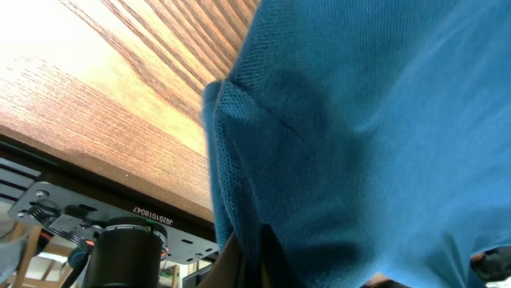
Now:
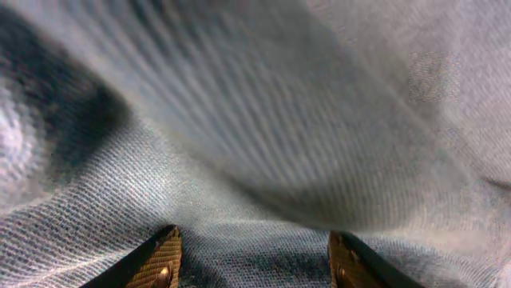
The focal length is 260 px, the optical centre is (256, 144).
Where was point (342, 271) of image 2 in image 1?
on the gripper
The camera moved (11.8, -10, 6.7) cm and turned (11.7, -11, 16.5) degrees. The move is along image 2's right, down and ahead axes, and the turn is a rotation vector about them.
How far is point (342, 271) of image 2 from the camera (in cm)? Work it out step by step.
In image 1: it moves with the camera, so can't triangulate
Depth ≈ 8.0 cm
